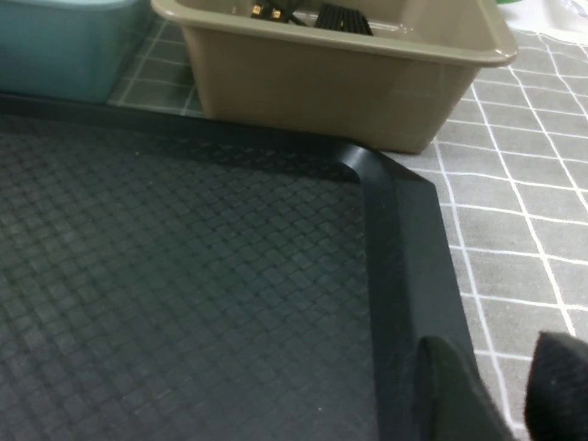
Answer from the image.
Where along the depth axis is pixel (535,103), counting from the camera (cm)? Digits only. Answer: 49
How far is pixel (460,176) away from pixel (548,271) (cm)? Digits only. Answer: 10
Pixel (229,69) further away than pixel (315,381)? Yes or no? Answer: Yes.
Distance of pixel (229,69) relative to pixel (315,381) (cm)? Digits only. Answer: 21
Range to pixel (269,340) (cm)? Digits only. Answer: 26
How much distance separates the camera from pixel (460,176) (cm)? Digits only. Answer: 39
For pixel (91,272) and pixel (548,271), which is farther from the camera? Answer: pixel (548,271)
